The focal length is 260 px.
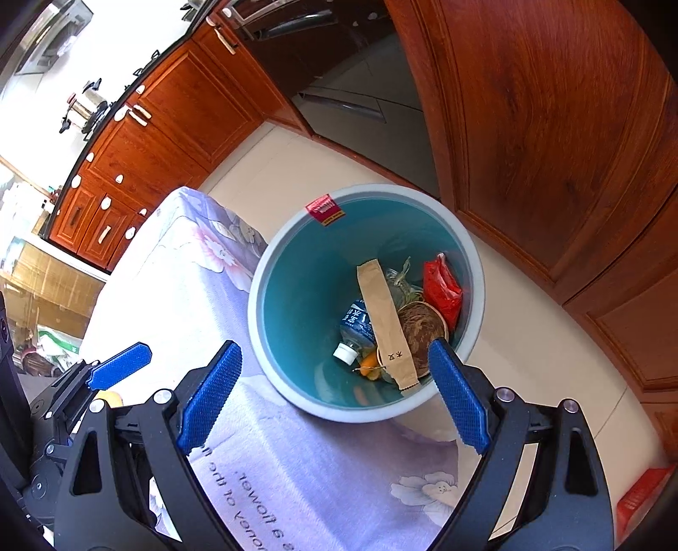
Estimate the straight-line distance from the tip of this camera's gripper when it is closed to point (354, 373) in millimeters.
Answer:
280

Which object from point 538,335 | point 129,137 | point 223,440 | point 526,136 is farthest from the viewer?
point 129,137

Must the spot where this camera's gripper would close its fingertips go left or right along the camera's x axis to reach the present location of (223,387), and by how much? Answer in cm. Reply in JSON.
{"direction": "left", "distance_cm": 4.6}

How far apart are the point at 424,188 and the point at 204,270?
0.537 metres

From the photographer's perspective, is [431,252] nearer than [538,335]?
Yes

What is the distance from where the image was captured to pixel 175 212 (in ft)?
1.152

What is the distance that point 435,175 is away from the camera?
498 millimetres

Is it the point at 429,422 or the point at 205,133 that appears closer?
the point at 429,422

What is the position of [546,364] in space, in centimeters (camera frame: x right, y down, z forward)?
(49.6, 21.2, 43.2)

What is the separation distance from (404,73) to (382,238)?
0.259m

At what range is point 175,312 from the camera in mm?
253

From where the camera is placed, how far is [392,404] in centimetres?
18.4

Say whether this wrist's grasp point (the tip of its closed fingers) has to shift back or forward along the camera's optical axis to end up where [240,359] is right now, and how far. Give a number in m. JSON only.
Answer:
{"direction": "back", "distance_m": 0.019}

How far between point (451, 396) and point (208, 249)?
1.071ft

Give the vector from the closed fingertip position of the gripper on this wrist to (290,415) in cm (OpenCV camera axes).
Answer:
(-4.1, 9.3, 8.2)

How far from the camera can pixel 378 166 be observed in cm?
70.8

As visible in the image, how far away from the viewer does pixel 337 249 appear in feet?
1.119

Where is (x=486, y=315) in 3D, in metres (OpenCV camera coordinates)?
(0.364, 0.099, 0.543)

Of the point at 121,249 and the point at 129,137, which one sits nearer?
the point at 129,137

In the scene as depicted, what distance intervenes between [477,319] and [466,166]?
1.058ft

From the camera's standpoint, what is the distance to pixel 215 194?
4.019 feet

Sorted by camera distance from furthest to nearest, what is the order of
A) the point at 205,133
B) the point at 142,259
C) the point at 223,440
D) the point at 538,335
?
the point at 205,133, the point at 538,335, the point at 142,259, the point at 223,440

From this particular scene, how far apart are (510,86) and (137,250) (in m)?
0.617

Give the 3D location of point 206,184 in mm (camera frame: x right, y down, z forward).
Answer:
(-696, -484, 1233)

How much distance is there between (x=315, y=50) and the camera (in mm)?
383

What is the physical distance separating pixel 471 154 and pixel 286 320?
0.372 meters

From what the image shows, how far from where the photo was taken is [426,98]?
0.306 m
